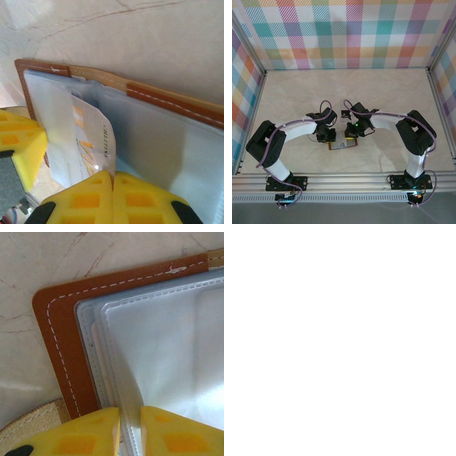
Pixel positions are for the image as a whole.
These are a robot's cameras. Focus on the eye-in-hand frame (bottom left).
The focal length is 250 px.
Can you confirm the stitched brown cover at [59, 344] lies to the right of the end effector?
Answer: No
